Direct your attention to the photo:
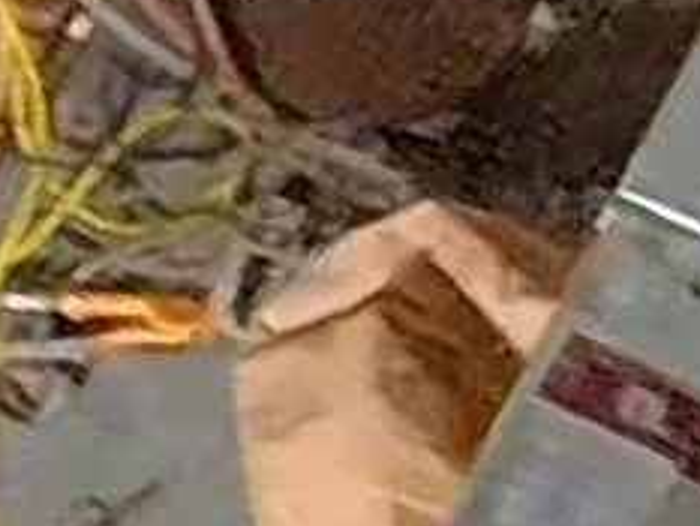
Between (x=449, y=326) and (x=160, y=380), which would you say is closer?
(x=449, y=326)

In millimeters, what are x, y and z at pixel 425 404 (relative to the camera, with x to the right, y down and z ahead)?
(47, 87, 1248)

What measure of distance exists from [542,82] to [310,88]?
0.21m

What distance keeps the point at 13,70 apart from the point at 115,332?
0.759ft

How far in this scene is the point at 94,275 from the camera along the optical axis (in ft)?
5.61

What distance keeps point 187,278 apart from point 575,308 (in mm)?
939

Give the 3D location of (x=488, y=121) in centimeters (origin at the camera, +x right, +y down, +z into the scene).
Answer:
(12.2, -12.5, 177.2)

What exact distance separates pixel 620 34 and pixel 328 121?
0.937ft

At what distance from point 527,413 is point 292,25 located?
96.9 centimetres

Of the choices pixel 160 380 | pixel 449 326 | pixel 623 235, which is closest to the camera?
pixel 623 235

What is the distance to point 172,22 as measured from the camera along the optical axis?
164.1 cm

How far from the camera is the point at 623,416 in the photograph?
2.627 feet

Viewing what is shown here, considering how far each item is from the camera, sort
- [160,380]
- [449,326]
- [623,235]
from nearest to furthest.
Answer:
1. [623,235]
2. [449,326]
3. [160,380]

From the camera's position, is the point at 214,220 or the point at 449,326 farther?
the point at 214,220

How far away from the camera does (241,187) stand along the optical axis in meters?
1.74

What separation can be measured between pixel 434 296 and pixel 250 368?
13.9 centimetres

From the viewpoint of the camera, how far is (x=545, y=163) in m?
1.78

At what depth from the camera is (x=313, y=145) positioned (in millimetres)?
1742

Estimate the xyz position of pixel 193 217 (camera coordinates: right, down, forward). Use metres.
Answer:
(-0.133, -0.039, 1.734)

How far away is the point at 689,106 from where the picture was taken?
85.0cm

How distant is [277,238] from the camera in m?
1.74

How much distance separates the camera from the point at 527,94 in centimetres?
178.3
